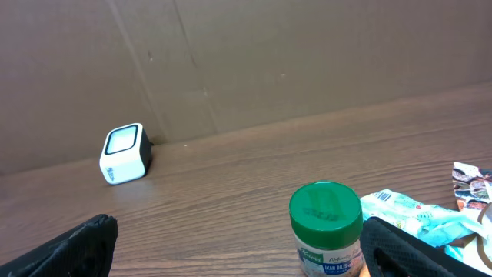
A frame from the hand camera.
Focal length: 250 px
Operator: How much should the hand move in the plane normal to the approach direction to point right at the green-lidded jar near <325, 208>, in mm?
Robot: right 74mm, down 81mm
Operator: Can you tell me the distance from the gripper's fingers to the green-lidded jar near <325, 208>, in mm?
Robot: about 154mm
